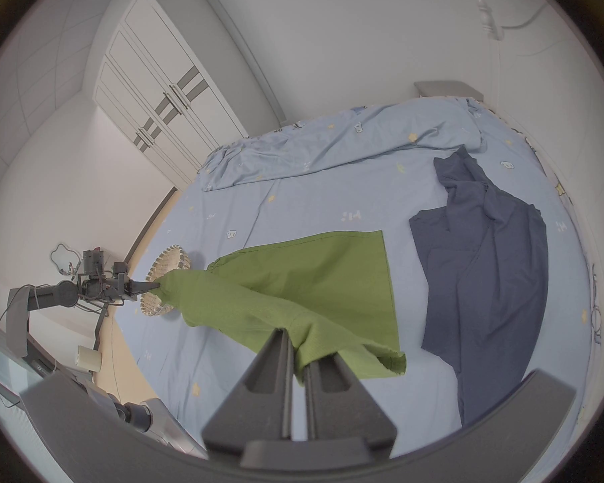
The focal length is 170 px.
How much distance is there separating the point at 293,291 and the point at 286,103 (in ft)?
5.33

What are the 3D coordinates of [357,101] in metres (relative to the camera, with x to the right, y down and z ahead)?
(0.455, -1.113, 1.119)

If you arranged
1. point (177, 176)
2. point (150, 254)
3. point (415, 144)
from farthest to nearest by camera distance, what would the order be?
point (177, 176) → point (150, 254) → point (415, 144)

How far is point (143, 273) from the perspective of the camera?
0.71 m

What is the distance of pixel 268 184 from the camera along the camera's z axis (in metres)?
0.67

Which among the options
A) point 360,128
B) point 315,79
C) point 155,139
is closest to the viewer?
point 360,128

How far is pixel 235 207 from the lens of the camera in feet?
2.20

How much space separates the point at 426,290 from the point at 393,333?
0.334ft

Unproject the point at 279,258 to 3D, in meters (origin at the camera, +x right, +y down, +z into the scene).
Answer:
(-0.055, 0.042, 0.432)

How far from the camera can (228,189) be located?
2.603 feet

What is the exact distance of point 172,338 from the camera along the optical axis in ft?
1.40

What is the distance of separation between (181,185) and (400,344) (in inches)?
100.16

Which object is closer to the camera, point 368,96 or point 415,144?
point 415,144

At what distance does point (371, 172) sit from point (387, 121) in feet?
0.76

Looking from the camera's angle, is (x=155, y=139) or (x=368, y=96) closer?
(x=368, y=96)

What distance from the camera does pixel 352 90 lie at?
3.452ft

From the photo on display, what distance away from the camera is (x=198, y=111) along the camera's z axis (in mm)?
978

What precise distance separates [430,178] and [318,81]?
128.6 centimetres

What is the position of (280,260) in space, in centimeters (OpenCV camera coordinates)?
(-5.2, 4.8, 42.3)

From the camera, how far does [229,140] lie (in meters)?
1.19

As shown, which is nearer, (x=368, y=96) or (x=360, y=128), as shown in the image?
(x=360, y=128)

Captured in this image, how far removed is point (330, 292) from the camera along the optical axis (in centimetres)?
33.8

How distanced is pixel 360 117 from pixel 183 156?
66.97 inches
